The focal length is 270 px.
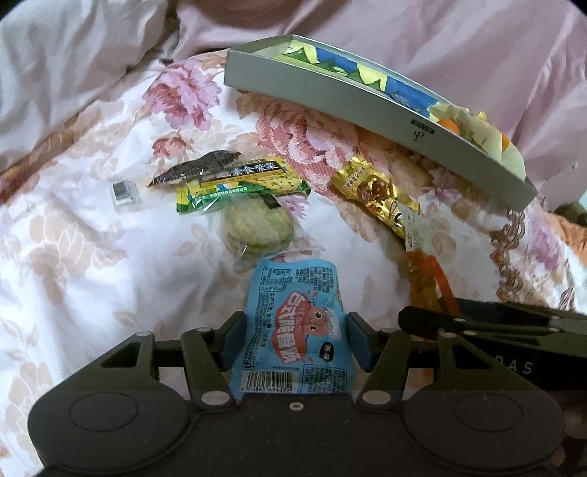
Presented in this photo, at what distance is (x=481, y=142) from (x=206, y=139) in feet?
0.927

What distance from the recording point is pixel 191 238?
17.5cm

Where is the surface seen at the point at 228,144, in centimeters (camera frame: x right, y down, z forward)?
(-6.7, -10.9, 25.2)

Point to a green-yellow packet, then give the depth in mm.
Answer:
[239,187], 200 mm

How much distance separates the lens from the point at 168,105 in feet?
0.764

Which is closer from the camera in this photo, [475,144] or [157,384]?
[157,384]

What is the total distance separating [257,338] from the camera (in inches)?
5.15

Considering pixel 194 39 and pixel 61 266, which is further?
pixel 194 39

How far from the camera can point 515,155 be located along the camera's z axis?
0.207 metres

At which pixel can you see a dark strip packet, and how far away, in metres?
[198, 171], 0.199 metres

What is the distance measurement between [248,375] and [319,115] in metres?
0.238

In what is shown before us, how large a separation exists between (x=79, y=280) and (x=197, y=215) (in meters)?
0.096

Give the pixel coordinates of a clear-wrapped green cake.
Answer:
(259, 226)

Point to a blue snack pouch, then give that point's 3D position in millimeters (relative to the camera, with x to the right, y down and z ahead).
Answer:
(297, 323), at (1, 35, 135)

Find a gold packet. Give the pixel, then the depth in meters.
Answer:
(374, 195), 0.249 meters

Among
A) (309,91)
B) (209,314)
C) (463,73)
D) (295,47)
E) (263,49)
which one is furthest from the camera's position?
(463,73)

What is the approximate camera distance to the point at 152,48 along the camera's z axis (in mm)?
281

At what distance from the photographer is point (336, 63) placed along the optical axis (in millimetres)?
355

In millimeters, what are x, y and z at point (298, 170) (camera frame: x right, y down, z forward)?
(2, -79, 255)

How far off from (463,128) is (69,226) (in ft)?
1.236

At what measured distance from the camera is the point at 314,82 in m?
0.192

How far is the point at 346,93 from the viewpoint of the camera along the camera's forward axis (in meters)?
0.194
